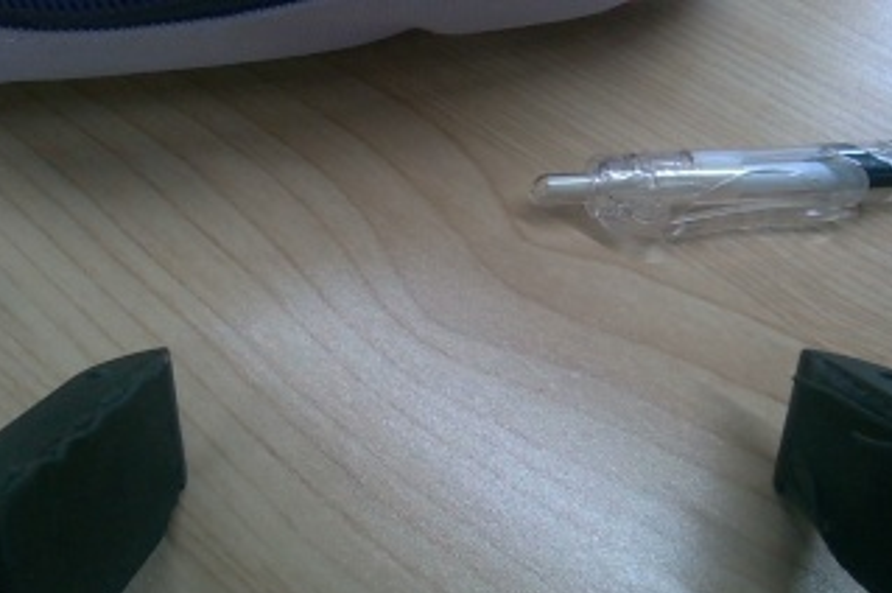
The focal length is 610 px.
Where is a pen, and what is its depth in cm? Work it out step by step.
Location: (669, 194)
Endpoints: (773, 149), (777, 227)
Size in pixels = sqrt((777 - 773)^2 + (227 - 149)^2) = 78 px
Physical size ≈ 1.5 cm
Depth = focal length * physical size / size in pixels = 610 * 1.5 / 78 = 11.7 cm
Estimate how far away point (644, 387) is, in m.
0.102
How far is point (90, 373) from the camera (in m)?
0.076
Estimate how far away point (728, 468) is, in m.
0.096
